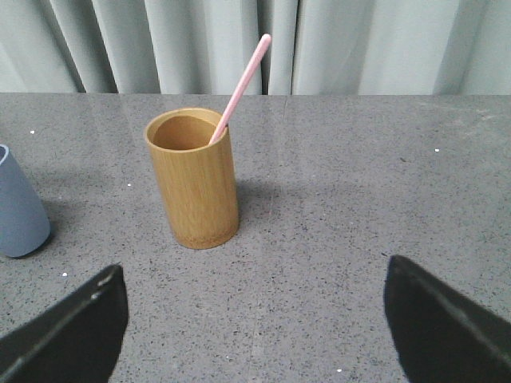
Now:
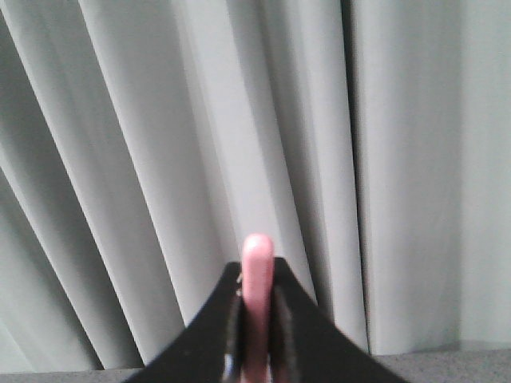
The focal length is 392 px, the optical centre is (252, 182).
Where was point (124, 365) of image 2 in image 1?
[102, 90]
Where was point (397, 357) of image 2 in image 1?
[309, 99]
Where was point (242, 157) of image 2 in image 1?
out of view
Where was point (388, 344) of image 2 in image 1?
[305, 88]
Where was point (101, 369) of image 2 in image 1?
[83, 91]
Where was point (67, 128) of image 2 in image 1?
out of view
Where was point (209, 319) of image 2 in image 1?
on the gripper
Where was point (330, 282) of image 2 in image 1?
[272, 33]
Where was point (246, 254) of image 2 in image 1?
moved
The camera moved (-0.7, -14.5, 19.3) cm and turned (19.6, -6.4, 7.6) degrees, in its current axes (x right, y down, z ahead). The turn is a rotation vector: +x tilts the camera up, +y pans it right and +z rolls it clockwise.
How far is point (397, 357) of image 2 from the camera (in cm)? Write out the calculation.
Same point in image 1: (309, 99)
Lens distortion: small
Corrected for the turn = (309, 99) rotated by (-19.6, 6.4, -7.6) degrees = (351, 224)
Parallax in y = 224 - 357 = -133 px
Pixels from centre = 224 - 182 = 42 px
Depth = (focal length * move down - pixels from centre * move ahead) / parallax = (392 * (-14.5) - 42 * 19.3) / (-133) = (-5684 - 810.6) / (-133) = -6494.6 / (-133) = 48.8 cm
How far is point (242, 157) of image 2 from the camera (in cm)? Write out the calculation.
Same point in image 1: out of view, so can't triangulate
Depth by eye ≈ 43.8 cm
